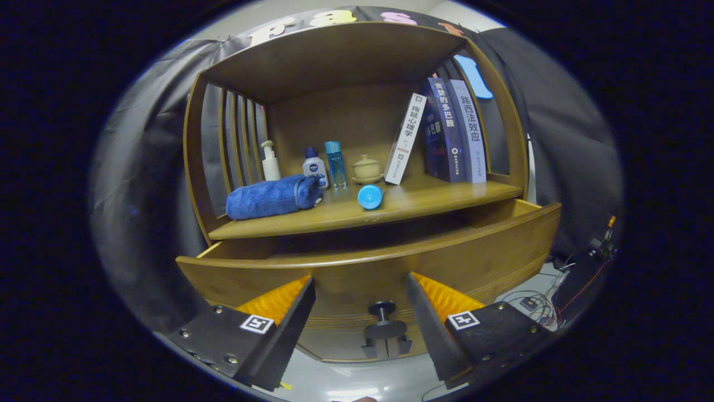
From where this photo was taken, how far away is the rolled blue towel at (271, 196)?
[A] 0.720m
[B] 0.269m
[C] 0.440m
B
From where this photo was taken, how far away is the dark round knob at (382, 326)?
[A] 0.113m
[B] 0.058m
A
From where this photo was taken, how far away is the spot at pixel (209, 234)?
[A] 0.450m
[B] 0.225m
[C] 0.904m
B
From where this photo was taken, how far away is the spot at pixel (440, 200)?
[A] 0.489m
[B] 1.019m
[C] 2.125m
[D] 0.234m
D
